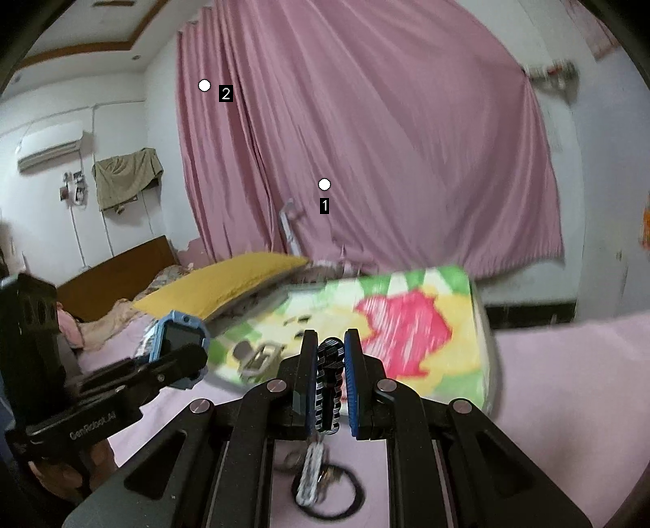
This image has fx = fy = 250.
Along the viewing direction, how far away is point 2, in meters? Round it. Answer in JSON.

{"estimate_m": 1.3}

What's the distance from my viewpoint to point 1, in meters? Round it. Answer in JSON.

{"estimate_m": 1.3}

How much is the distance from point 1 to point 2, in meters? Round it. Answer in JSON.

{"estimate_m": 1.3}

